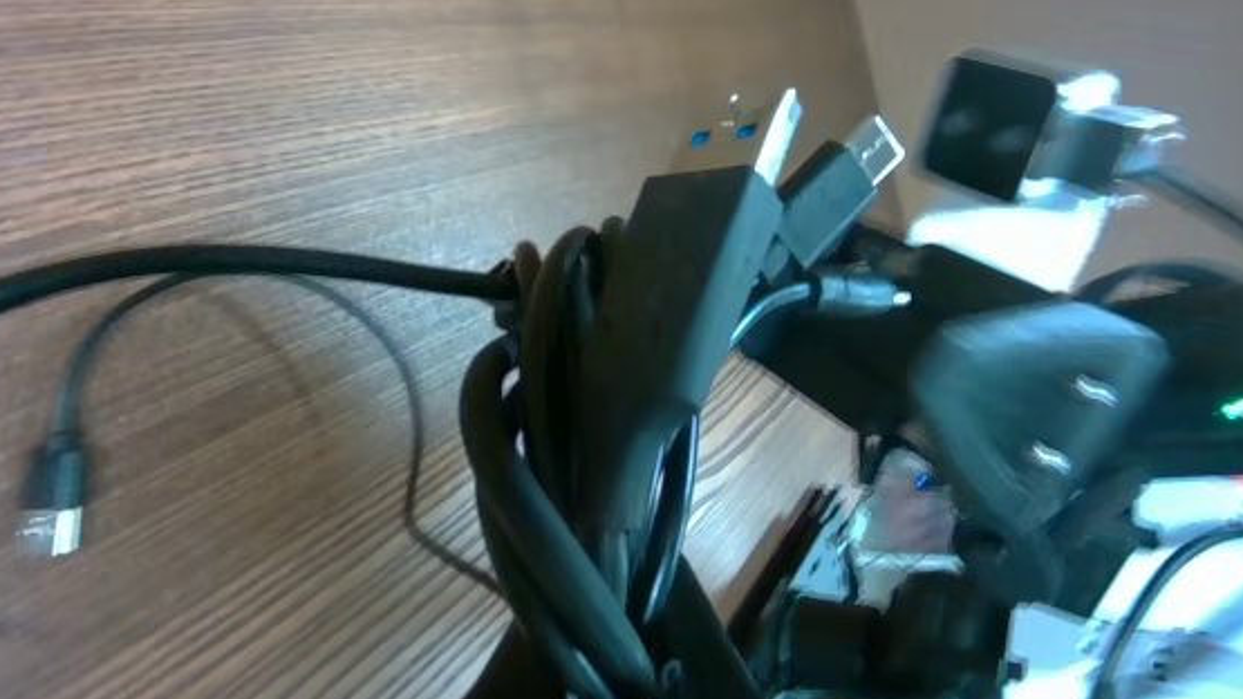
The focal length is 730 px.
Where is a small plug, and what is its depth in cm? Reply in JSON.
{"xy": [54, 482], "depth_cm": 21.2}
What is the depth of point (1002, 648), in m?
0.38
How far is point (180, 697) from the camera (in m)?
0.23
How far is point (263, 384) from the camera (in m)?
0.26
